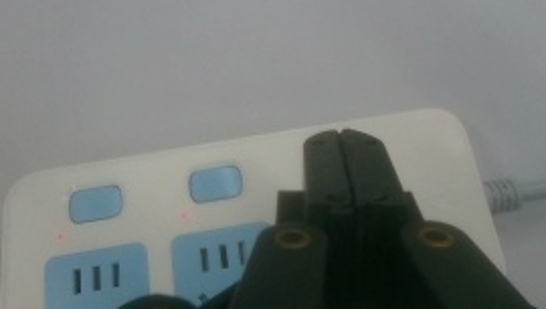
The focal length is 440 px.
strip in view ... 1
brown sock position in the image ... not in the image
